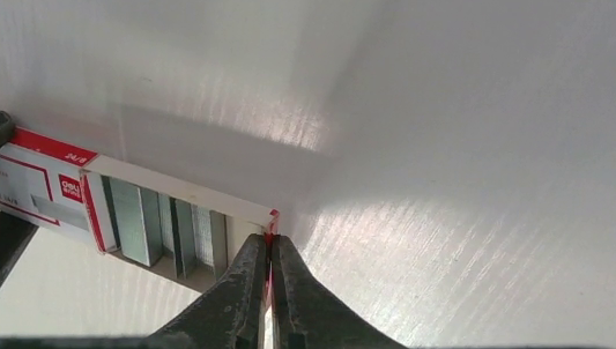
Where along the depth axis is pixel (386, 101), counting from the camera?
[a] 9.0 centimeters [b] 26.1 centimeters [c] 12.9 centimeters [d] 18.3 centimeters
c

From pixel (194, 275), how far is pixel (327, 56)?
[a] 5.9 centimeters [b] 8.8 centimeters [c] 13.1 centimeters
b

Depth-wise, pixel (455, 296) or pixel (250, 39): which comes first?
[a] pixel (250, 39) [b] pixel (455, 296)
a

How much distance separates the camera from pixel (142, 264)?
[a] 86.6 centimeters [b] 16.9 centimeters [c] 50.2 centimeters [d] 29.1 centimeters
b

